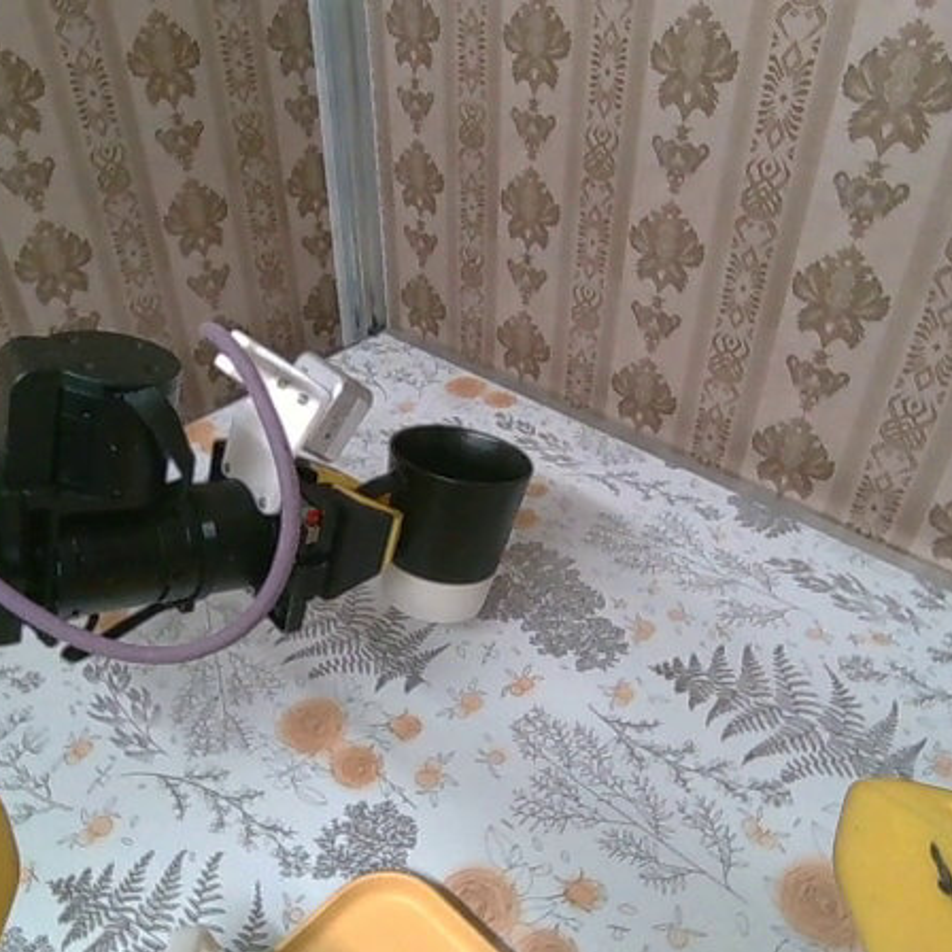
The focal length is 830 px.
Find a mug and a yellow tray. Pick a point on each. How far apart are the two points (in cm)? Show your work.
Mug: at (455, 483), depth ≈ 46.6 cm
Yellow tray: at (389, 950), depth ≈ 39.5 cm
Offset across the image ≈ 22.9 cm
Depth offset = 46.6 − 39.5 = 7.1 cm
Distance = √(offset across the image² + depth offset²) = √(22.9² + 7.1²) = 24.0 cm
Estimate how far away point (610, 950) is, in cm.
39.6
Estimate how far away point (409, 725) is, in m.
0.503
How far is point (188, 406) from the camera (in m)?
0.858
